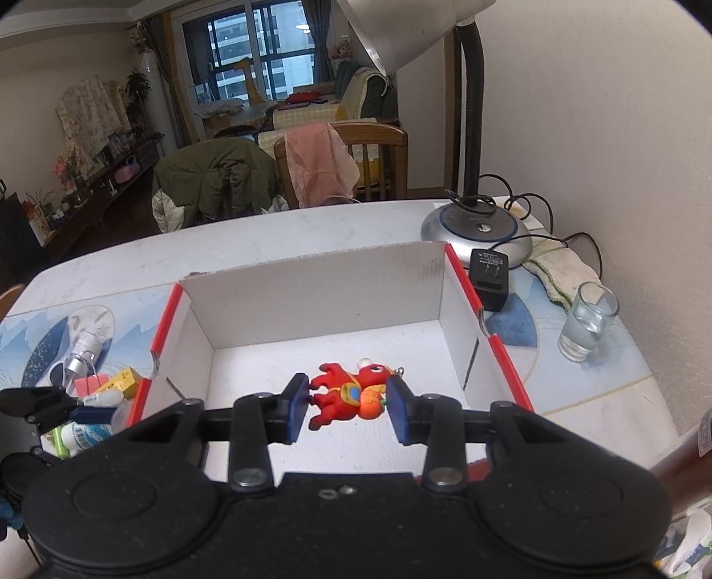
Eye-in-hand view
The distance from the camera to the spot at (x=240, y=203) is 124.2 centimeters.
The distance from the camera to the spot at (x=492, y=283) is 36.6 centimeters.
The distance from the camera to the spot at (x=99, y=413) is 26.8 centimeters.
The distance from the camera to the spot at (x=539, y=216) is 57.8 centimeters.
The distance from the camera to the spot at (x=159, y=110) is 350.1 centimeters.
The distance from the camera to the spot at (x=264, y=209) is 121.7 centimeters.
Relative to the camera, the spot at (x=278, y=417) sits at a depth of 9.4 centimeters.
